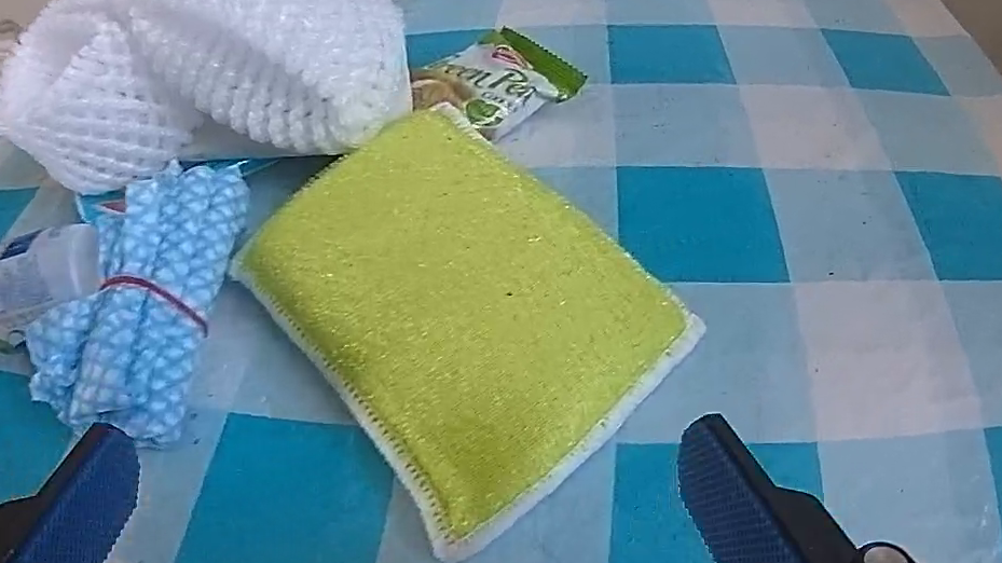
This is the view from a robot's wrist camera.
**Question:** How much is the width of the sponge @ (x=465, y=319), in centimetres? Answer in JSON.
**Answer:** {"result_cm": 8.5}

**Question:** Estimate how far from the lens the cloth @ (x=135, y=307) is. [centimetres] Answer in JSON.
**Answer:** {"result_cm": 18.5}

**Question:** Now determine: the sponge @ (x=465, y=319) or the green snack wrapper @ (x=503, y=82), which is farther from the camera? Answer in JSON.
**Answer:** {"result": "green snack wrapper"}

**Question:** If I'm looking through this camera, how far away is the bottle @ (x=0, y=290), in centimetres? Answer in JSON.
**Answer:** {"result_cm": 20.0}

